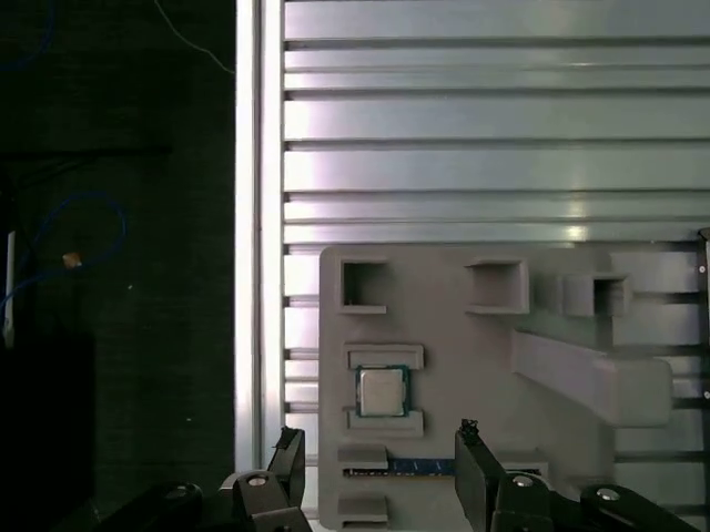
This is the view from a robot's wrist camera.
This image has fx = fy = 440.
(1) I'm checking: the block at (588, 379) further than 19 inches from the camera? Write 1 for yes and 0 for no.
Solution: 0
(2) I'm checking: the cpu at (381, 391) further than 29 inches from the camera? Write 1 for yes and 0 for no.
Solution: 0
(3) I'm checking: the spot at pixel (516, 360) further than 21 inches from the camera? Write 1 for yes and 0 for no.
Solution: 0
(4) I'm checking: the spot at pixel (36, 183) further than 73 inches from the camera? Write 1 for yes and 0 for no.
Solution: 0
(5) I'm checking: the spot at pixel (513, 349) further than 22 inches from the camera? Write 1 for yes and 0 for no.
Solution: 0
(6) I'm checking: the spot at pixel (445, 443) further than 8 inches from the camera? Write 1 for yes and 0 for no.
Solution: 1
